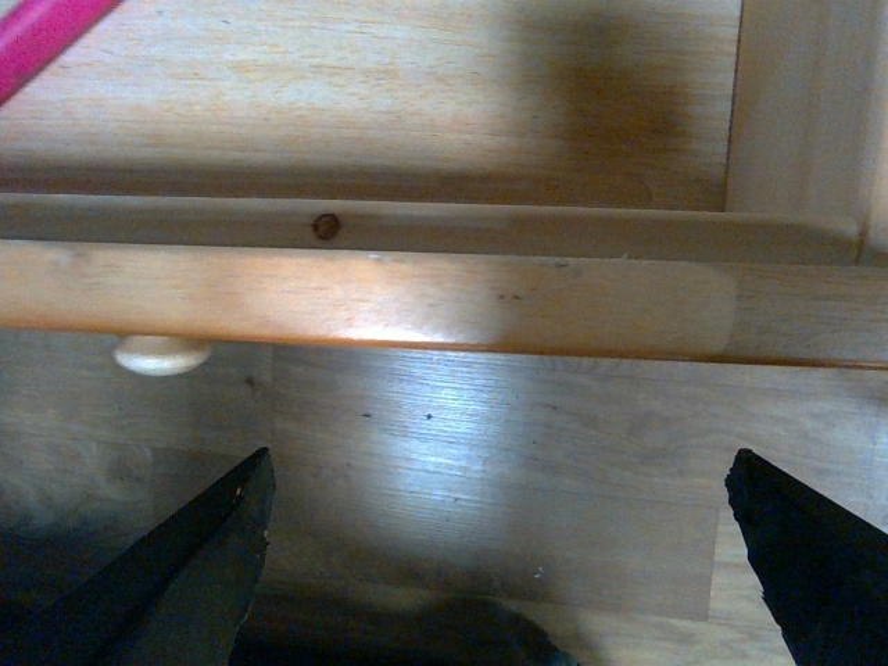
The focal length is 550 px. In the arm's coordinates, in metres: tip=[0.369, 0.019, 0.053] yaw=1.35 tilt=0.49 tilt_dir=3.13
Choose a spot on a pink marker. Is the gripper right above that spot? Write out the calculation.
Pink marker: at (42, 33)
Spot straight below the gripper: (501, 346)
Error right in the image ≈ -0.150 m
Error up in the image ≈ 0.116 m
Image right, in the arm's axes = (cos(yaw), sin(yaw)) = (cos(1.35), sin(1.35)) = (0.219, 0.976)
Image up, in the arm's axes = (-sin(yaw), cos(yaw)) = (-0.976, 0.219)
Move = error right × image right + error up × image up = -0.150 × (0.219, 0.976) + 0.116 × (-0.976, 0.219) = (-0.146, -0.121) m
New position = tip + move = (0.369, 0.019) + (-0.146, -0.121) = (0.223, -0.102) m
Length of the move = √((-0.146)² + (-0.121)²) = 0.190 m
Lined up (within 0.02 m)? 0.190 ≥ 0.02, so no
